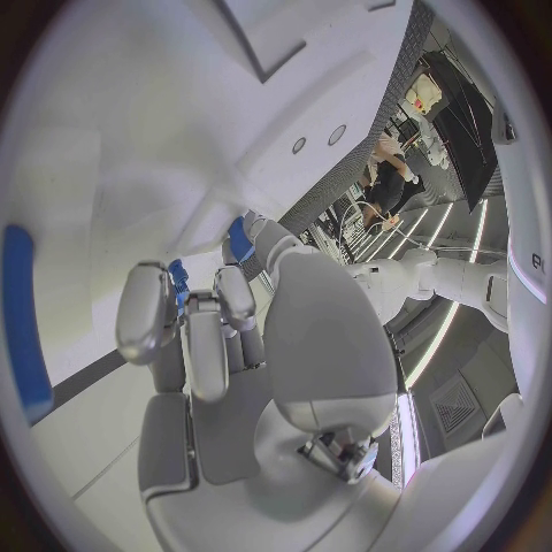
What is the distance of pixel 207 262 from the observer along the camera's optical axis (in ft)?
0.565

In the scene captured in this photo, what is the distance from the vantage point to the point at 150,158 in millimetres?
43

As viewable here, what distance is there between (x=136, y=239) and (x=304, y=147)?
0.125 metres

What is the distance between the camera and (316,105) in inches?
2.79

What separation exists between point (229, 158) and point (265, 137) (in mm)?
24

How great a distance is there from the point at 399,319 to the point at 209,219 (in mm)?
4274

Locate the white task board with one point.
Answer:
(104,151)

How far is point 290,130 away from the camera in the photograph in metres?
0.080

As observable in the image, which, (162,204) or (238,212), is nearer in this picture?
(162,204)

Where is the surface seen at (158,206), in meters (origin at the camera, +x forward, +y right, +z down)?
(0.064, -0.057, -0.028)

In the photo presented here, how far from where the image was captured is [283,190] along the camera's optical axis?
0.154 metres

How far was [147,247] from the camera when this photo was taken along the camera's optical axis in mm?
78

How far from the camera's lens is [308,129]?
8.8cm

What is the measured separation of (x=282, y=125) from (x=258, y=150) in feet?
0.062

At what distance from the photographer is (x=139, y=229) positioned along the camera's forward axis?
0.063 metres

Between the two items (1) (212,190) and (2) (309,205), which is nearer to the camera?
(1) (212,190)

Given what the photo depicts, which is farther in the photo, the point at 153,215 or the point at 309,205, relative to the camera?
the point at 309,205

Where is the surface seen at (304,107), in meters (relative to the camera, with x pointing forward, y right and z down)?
(0.070, 0.020, -0.079)
